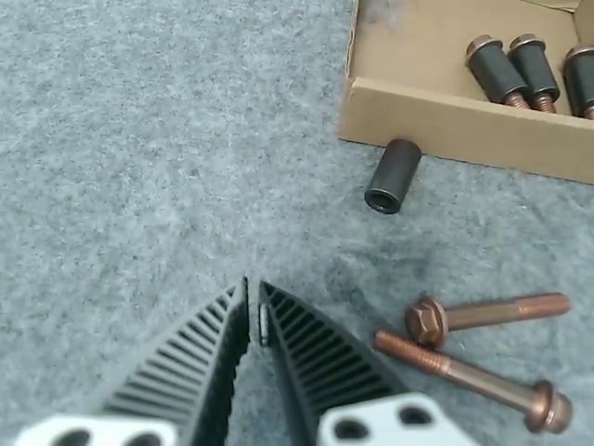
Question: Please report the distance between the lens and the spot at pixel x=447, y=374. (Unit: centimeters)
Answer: Roughly 16.1 centimeters.

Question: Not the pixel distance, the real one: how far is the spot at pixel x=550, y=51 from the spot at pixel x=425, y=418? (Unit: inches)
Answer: About 10.6 inches, straight-line.

